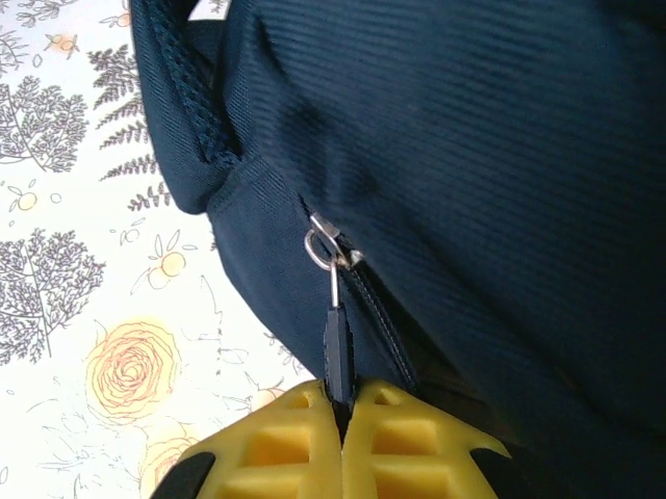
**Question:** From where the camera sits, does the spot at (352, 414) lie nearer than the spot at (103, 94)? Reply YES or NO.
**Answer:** YES

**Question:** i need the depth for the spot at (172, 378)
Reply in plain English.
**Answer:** From the look of it, the spot at (172, 378) is 15.1 cm from the camera.

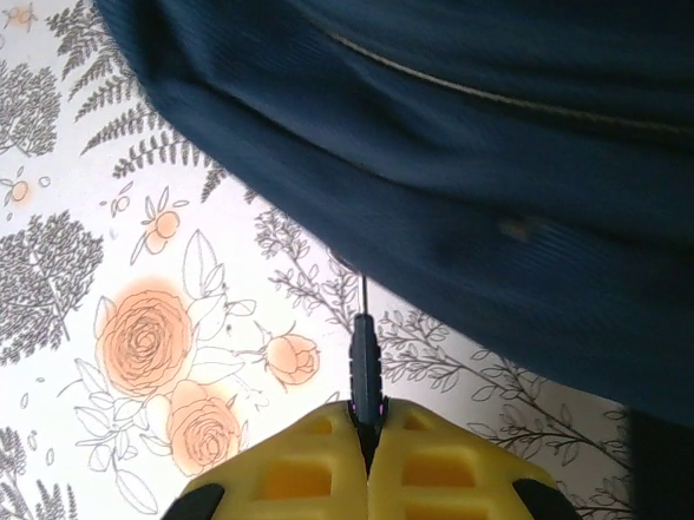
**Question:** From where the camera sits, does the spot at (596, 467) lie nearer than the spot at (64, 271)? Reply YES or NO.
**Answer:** YES

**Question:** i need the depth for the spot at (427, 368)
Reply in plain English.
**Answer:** From the look of it, the spot at (427, 368) is 13.8 cm from the camera.

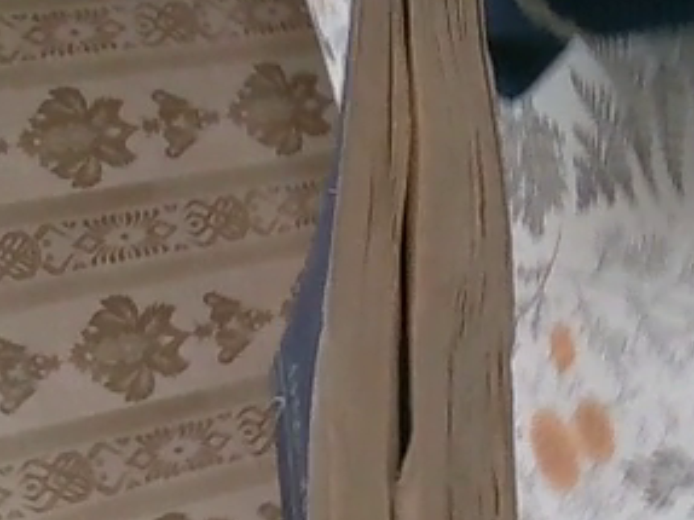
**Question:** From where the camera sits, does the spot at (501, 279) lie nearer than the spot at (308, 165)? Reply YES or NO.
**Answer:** YES

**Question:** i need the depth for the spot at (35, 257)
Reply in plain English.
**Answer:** From the look of it, the spot at (35, 257) is 60.2 cm from the camera.

